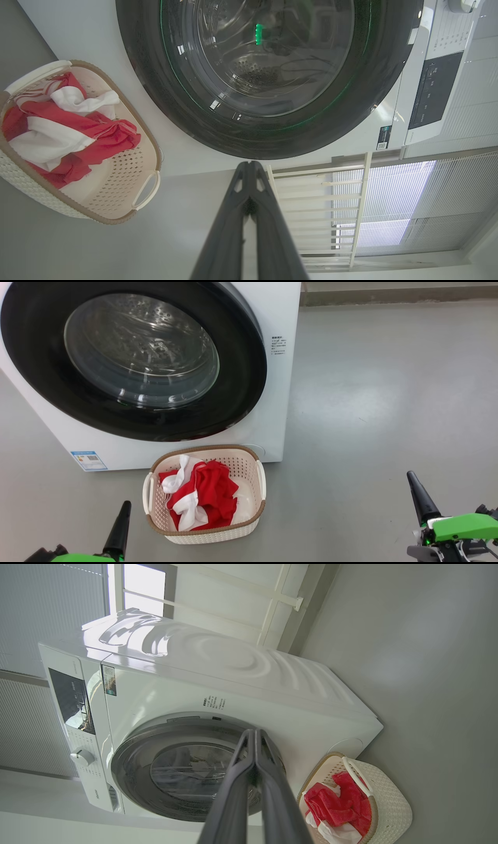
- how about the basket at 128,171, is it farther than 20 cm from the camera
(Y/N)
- Y
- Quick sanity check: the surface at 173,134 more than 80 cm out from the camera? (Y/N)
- N
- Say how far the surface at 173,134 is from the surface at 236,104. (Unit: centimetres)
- 17.9 cm
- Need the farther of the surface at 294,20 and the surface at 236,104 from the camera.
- the surface at 236,104
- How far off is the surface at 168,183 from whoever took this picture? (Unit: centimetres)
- 72.5 cm
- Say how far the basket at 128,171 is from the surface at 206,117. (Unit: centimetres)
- 25.5 cm
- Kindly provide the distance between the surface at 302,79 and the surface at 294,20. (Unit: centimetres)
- 10.6 cm
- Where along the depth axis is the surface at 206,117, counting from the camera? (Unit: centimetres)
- 39.7 cm
